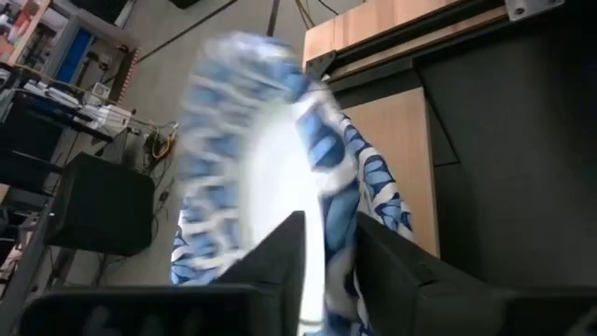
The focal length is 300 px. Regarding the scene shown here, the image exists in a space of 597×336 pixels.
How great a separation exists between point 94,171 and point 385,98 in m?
2.380

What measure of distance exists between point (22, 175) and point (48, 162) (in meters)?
0.222

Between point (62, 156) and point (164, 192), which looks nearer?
point (164, 192)

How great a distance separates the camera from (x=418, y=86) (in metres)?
0.409

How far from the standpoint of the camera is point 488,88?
0.354 meters

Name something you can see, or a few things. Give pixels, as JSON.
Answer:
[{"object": "bowl", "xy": [252, 168]}]

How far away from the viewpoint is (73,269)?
2377mm

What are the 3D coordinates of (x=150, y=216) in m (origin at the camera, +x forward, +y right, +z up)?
(2.313, -1.158, -0.347)

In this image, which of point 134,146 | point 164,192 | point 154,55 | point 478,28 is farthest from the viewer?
point 154,55

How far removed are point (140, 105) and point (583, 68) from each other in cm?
369.4

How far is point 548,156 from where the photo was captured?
0.297 meters

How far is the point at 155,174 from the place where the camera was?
2.554 m

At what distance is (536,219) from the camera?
0.936 ft

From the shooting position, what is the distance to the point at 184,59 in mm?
3074

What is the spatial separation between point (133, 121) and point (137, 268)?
5.077 ft

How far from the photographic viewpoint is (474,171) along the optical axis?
33.2 centimetres

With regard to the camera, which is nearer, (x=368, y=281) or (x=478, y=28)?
(x=368, y=281)

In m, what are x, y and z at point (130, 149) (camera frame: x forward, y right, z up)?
(2.952, -1.682, 0.208)
